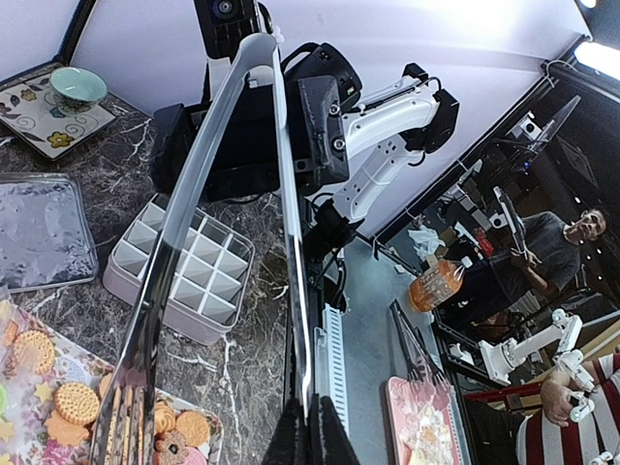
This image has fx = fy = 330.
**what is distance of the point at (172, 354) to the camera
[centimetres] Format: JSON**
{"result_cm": 38.2}

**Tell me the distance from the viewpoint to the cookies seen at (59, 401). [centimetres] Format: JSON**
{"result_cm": 23.3}

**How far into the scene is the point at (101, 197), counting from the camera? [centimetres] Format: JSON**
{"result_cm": 45.5}

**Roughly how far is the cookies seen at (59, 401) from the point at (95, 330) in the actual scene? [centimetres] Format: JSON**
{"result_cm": 10.8}

